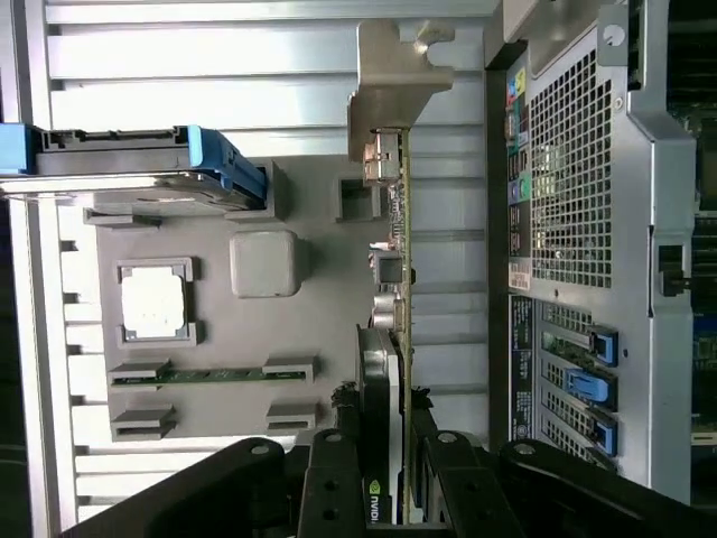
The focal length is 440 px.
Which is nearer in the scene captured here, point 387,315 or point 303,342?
point 387,315

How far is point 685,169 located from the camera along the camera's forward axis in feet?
0.55

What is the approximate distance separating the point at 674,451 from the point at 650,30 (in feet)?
0.56

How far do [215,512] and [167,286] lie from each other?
25.3 cm

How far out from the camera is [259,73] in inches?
12.94

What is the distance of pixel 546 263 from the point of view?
0.856 ft

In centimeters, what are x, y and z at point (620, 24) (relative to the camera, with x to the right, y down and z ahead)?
(10.8, -10.3, 17.9)

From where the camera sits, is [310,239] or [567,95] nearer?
[567,95]

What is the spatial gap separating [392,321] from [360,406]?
1.22 inches

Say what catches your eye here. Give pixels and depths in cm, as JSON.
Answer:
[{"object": "thin green RAM stick", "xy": [213, 376], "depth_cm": 31.8}, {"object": "open case", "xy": [571, 181], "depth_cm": 22.8}, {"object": "gray tray", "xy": [224, 325], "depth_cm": 33.2}, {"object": "hard drive", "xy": [136, 168], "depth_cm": 17.9}, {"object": "square silver CPU", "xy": [154, 303], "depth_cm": 31.4}]

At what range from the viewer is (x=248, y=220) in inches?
12.07

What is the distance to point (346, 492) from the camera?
8.3cm

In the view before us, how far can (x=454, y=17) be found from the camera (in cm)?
32.5

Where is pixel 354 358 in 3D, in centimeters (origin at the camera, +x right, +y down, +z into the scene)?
(-0.2, 6.4, 33.7)

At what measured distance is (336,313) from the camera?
1.099 ft

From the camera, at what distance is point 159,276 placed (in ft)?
1.03

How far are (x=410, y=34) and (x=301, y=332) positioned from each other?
0.778 ft

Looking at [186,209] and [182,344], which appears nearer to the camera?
[186,209]
